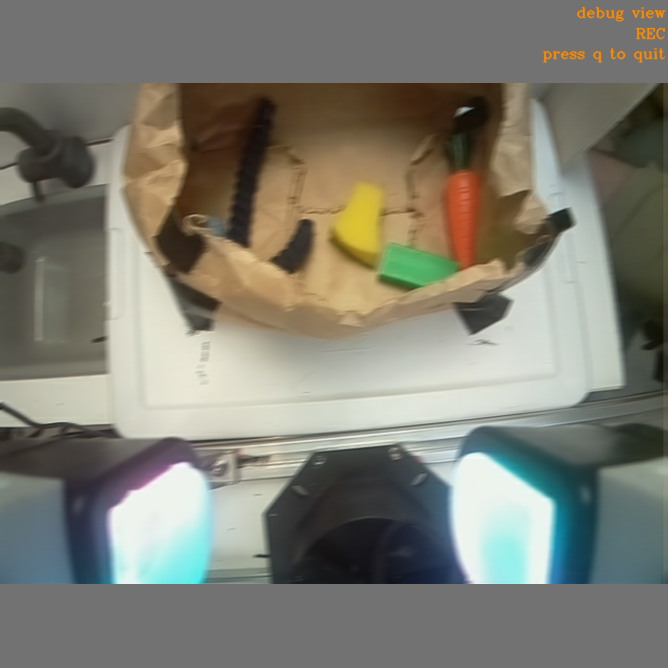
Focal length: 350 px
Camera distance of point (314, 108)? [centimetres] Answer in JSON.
{"estimate_cm": 28.7}

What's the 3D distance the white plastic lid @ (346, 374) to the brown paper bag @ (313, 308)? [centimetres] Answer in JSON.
{"estimate_cm": 13.7}

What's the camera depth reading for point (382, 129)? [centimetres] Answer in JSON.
{"estimate_cm": 29.9}

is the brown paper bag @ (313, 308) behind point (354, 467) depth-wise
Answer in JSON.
{"estimate": false}

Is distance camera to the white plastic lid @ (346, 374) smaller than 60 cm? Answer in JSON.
{"estimate": true}

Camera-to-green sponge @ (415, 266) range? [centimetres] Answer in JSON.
{"estimate_cm": 28.0}

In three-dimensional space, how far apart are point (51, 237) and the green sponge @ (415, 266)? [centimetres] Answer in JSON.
{"estimate_cm": 36.9}

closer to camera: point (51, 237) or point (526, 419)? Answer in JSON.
{"estimate": "point (526, 419)"}

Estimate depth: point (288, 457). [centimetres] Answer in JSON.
{"estimate_cm": 28.3}

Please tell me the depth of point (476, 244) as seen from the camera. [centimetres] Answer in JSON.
{"estimate_cm": 26.7}

